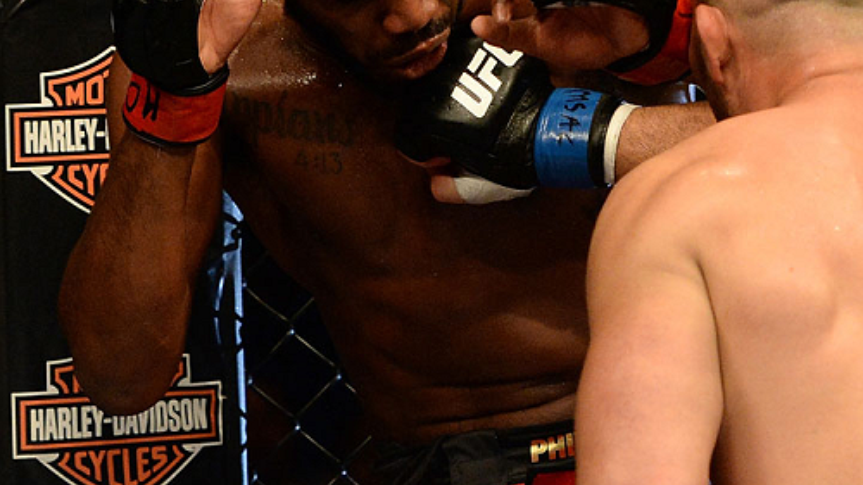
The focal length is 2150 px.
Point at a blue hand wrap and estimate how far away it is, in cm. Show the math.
Pixel: (566, 140)
Edges: (561, 187), (573, 90)
Size in the image = √((573 - 561)² + (187 - 90)²) = 98 px
Real size ≈ 8.3 cm
Depth = focal length × real size / size in the image = 2150 × 8.3 / 98 = 182.1 cm
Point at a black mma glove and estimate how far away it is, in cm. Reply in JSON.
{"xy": [166, 35], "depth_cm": 173.3}
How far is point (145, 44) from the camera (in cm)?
173.8
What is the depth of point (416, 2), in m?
1.836
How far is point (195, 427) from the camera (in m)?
1.994
